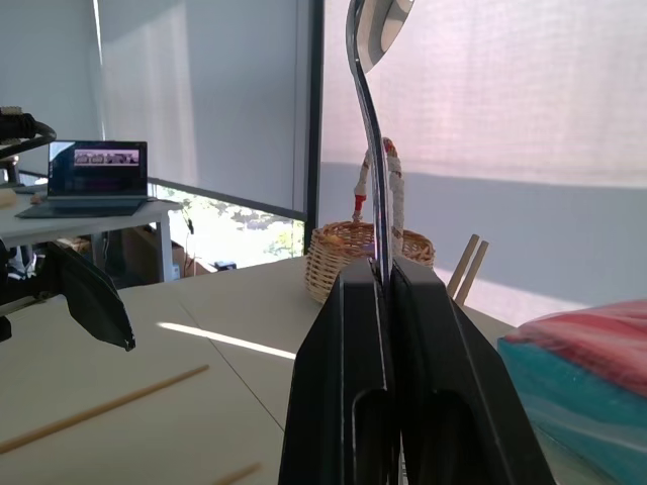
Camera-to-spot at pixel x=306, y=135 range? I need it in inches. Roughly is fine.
Estimated at 45 in.
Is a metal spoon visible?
yes
